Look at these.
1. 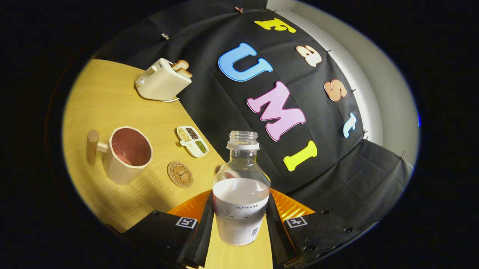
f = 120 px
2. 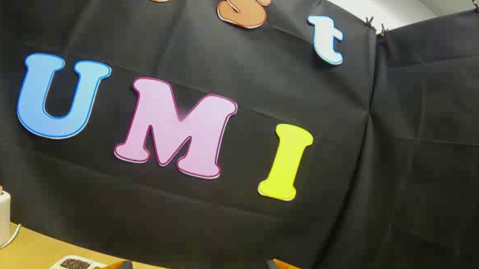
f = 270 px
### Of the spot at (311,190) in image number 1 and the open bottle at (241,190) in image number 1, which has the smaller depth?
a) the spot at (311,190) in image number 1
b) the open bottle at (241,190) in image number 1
b

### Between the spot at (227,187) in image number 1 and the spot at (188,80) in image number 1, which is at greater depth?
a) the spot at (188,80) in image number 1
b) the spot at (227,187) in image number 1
a

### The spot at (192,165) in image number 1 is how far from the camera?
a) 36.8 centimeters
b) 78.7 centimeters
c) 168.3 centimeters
a

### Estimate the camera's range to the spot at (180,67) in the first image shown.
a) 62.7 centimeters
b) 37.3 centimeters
b

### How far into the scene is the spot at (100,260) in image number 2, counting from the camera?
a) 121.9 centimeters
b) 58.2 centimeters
b

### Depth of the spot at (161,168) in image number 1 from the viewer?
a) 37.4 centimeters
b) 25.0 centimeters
b

